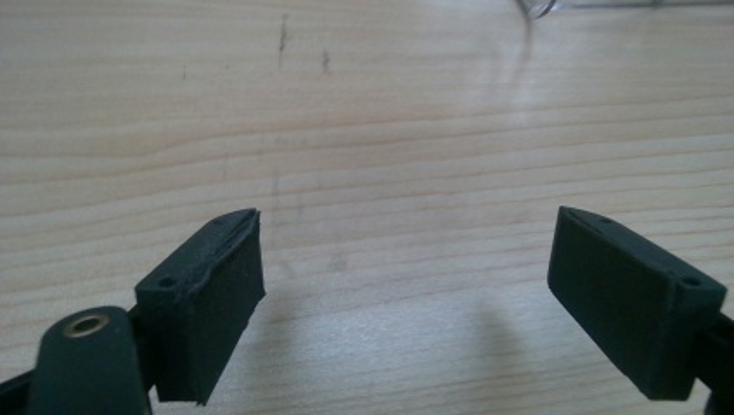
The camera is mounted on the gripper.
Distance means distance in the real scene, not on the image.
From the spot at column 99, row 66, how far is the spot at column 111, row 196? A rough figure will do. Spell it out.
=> Seven centimetres.
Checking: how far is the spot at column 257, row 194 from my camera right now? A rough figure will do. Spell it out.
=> Fourteen centimetres.
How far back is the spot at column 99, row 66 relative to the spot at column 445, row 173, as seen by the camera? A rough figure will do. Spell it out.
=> Two centimetres.
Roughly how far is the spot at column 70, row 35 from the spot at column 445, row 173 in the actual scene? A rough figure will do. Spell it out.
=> Nineteen centimetres.
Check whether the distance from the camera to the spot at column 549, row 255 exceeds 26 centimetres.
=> Nope.
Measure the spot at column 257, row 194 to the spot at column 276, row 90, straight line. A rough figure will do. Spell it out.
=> Five centimetres.
